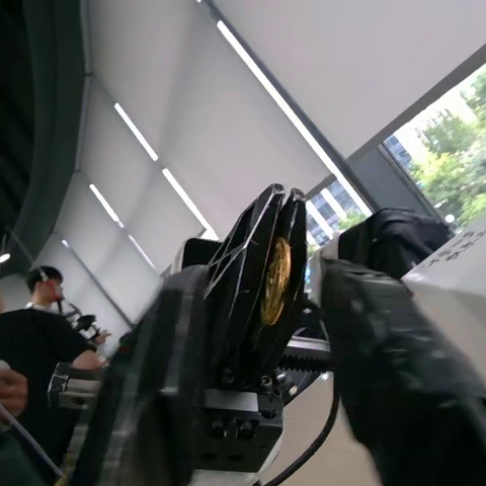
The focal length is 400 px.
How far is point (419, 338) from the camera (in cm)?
6.6
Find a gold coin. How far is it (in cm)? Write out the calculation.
Pixel: (276, 280)
Opposite edges: (267, 325), (286, 239)
Size in pixels = sqrt((286 - 267)^2 + (325 - 239)^2) = 88 px
Physical size ≈ 2.5 cm
Depth = focal length * physical size / size in pixels = 400 * 2.5 / 88 = 11.4 cm
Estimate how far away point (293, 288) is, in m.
0.106
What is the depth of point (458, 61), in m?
1.146
